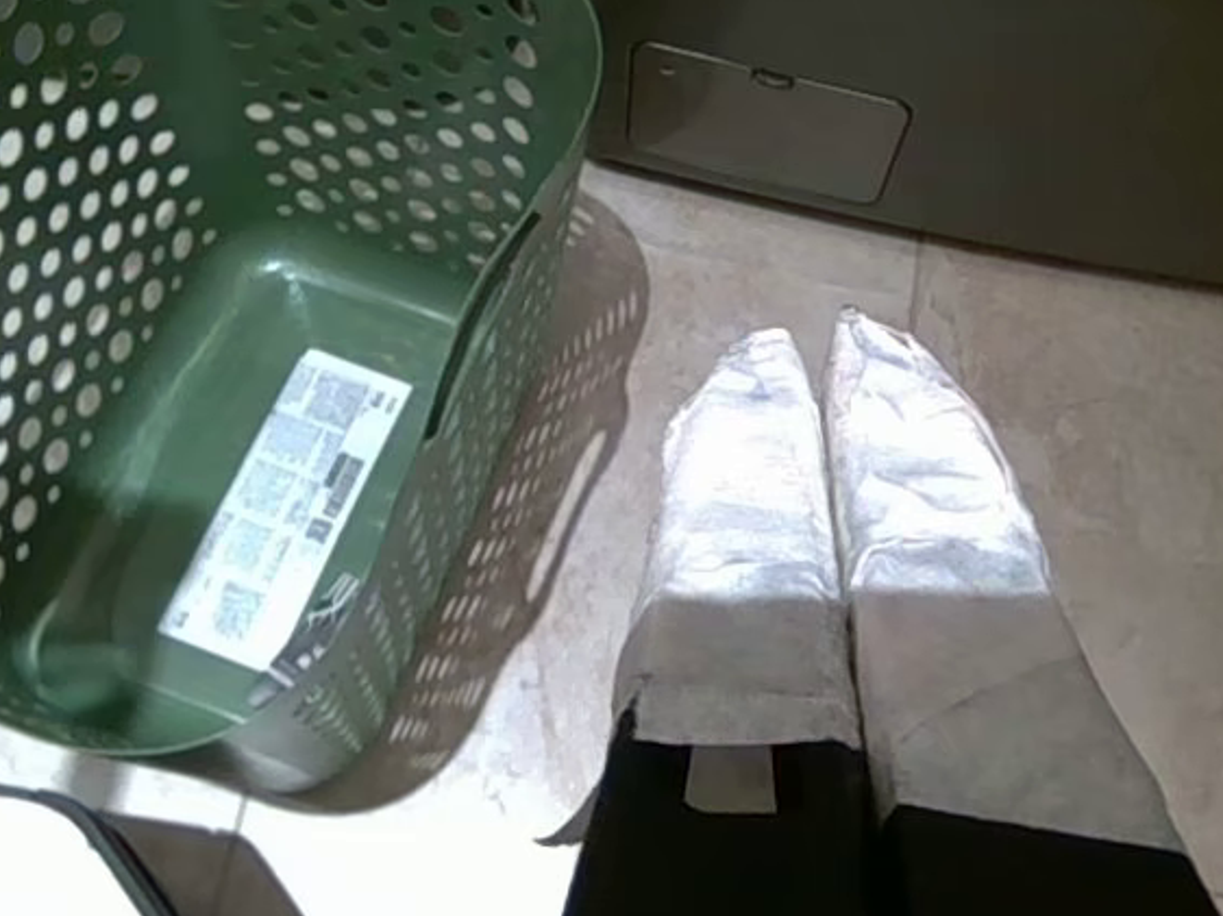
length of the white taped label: 0.191 metres
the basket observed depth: 0.779 metres
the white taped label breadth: 0.070 metres
